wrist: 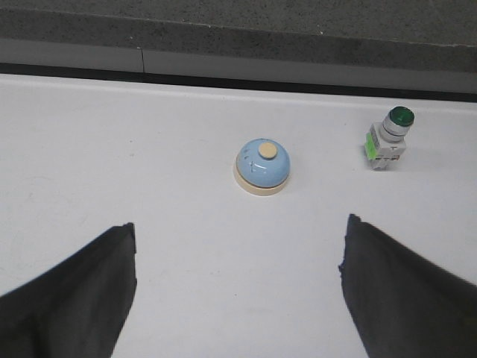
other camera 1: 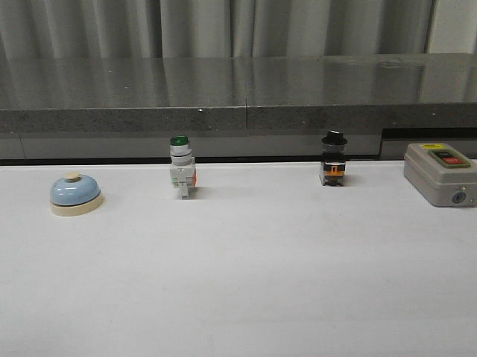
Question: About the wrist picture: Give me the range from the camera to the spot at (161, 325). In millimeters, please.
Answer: 316 millimeters

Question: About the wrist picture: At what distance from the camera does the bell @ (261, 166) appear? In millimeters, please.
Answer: 383 millimeters

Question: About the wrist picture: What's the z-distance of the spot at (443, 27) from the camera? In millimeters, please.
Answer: 457 millimeters

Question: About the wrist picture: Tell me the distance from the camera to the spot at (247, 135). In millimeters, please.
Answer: 448 millimeters

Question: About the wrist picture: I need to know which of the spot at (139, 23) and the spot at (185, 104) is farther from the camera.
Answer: the spot at (185, 104)

